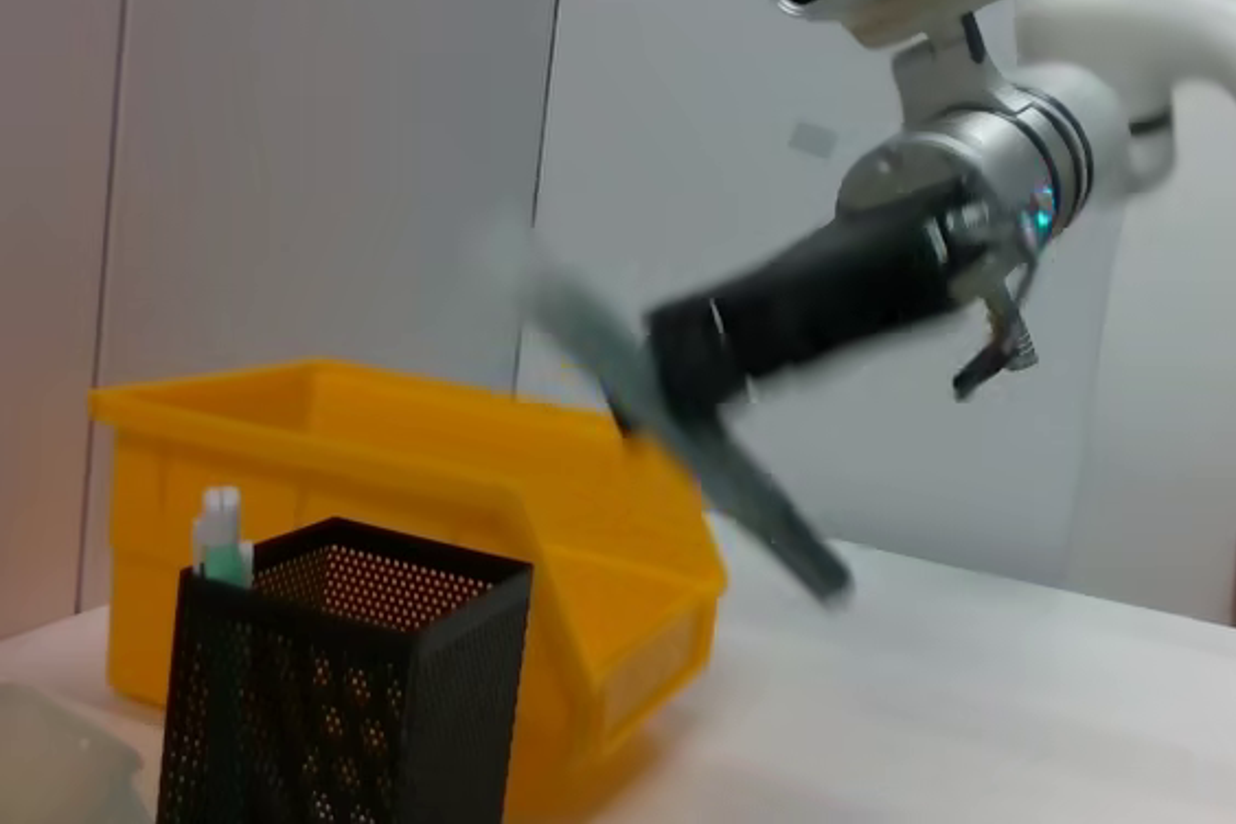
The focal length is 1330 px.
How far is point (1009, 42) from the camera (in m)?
0.860
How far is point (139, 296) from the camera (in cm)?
61.2
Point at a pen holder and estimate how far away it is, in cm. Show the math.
Pixel: (353, 680)
Edges: (171, 664), (518, 693)
Size in pixels = √((518 - 171)² + (693 - 664)²) = 348 px
Real size ≈ 9.6 cm
Depth = focal length × real size / size in pixels = 1330 × 9.6 / 348 = 36.7 cm
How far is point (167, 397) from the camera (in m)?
0.530
